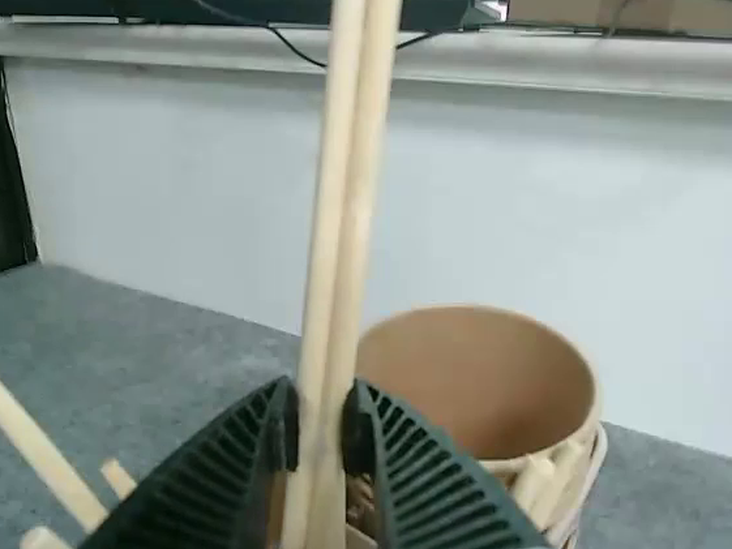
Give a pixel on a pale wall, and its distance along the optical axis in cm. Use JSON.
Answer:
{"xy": [125, 175], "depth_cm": 60.5}

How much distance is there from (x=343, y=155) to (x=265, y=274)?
18.02 inches

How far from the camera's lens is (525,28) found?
0.386 m

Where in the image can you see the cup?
(480, 382)

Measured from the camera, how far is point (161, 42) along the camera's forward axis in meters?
0.508

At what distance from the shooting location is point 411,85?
437 millimetres

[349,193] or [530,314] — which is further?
[530,314]

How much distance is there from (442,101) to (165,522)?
0.392 m

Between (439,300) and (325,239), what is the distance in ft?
1.244

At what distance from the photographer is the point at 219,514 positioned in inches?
3.39

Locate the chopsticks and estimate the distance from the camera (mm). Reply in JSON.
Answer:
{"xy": [346, 200], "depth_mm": 118}

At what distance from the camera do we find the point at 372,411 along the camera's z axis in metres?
0.114

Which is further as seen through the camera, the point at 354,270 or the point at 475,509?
the point at 354,270

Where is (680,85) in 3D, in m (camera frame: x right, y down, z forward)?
(0.179, -0.108, 0.339)

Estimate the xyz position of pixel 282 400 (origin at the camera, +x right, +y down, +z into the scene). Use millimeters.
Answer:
(-17, 25, 116)

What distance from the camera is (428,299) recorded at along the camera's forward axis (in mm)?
494

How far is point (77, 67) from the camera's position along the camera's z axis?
58.5 cm

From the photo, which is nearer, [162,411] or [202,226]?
[162,411]

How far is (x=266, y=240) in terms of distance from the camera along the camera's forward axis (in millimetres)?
548

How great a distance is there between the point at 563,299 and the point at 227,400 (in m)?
0.267
